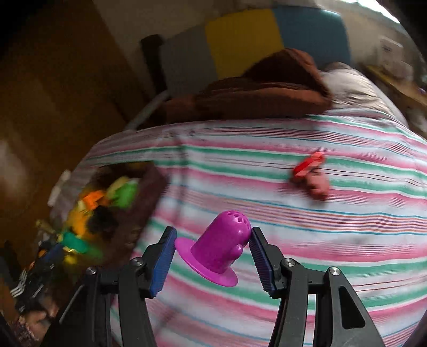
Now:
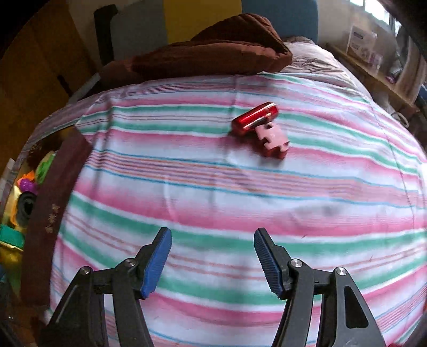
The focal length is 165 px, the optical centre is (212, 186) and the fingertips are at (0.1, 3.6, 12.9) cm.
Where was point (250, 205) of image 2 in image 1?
[300, 237]
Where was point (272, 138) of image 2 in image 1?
[318, 184]
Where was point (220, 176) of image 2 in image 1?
[280, 214]
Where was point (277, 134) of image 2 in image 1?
[322, 180]
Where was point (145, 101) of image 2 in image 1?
[213, 143]
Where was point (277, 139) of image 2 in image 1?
[322, 185]
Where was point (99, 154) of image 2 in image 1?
[178, 188]
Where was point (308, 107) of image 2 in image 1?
[348, 150]
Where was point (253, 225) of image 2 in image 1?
[302, 252]
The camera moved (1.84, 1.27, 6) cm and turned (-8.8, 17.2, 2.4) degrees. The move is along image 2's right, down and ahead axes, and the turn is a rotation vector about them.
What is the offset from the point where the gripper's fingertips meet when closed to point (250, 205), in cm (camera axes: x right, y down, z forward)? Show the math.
Same point in image 1: (300, 237)
Lens distortion: too large to triangulate
Depth ≈ 15.1 cm
Right of the camera = (x - centre x) · depth / focal length = (250 - 212) · 15.1 / 165 = 3.5 cm
Down from the camera = (y - centre y) · depth / focal length = (205 - 186) · 15.1 / 165 = 1.7 cm
From the fingertips = (right, down, depth) - fingertips = (3.5, 1.7, 15.1) - (0.1, 3.6, 12.9) = (3.4, -1.9, 2.2) cm
Between the fingers? no
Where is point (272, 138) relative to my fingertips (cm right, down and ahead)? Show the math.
Same point in image 1: (318, 184)
Lens distortion: too large to triangulate
Depth ≈ 17.2 cm
Right of the camera ≈ 6.7 cm
Down from the camera ≈ -5.4 cm
From the fingertips = (right, down, depth) - fingertips = (6.7, -5.4, 17.2) - (0.1, 3.6, 12.9) = (6.6, -9.0, 4.3) cm
Between the fingers? no
